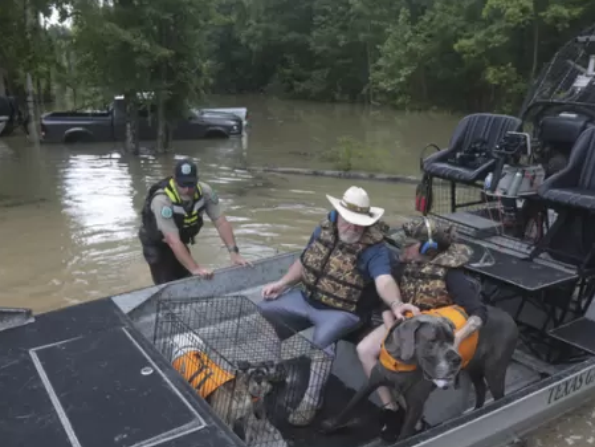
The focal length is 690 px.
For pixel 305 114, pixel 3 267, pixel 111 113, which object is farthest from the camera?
pixel 305 114

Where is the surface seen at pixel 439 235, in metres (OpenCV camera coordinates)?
(0.83, 0.07, 4.08)

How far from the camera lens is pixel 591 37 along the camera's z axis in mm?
6694

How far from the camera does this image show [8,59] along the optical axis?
10830 millimetres

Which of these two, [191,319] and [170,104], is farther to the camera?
[170,104]

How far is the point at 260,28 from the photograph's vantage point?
34.0 metres

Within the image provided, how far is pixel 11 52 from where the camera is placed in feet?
34.3

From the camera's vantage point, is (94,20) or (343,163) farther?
(343,163)

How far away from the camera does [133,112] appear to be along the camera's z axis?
15.2m

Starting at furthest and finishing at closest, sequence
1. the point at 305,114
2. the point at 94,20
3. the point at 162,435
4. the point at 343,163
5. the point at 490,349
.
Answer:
1. the point at 305,114
2. the point at 343,163
3. the point at 94,20
4. the point at 490,349
5. the point at 162,435

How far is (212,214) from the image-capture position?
215 inches

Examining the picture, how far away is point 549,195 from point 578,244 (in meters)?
0.51

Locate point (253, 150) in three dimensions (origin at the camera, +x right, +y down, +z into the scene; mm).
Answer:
(-1135, -1848, 17798)

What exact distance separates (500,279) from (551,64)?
10.2 ft

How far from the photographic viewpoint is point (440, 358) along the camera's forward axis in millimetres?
3500

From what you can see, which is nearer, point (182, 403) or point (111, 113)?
point (182, 403)

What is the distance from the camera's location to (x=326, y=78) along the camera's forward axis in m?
32.0

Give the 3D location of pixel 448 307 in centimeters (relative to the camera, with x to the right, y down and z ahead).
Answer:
(88, 49, 400)

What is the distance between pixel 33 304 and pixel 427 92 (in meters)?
21.8

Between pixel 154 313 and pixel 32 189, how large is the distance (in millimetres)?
8642

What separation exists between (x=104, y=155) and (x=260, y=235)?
308 inches

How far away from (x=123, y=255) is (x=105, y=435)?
18.5ft

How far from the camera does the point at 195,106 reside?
16416 mm
